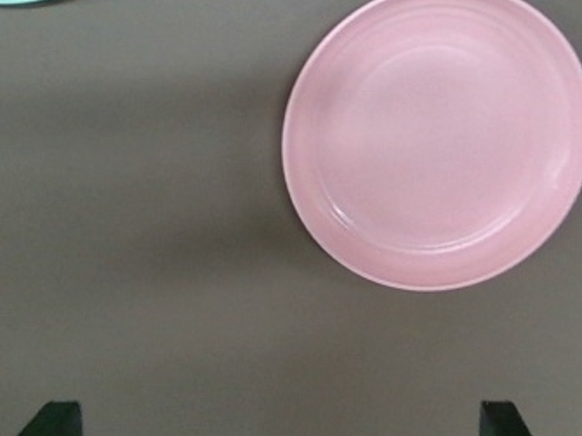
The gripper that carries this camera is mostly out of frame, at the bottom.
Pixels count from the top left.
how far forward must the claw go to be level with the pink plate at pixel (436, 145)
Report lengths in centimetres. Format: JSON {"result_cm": 27.8}
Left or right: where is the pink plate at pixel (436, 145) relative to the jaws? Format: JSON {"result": "right"}
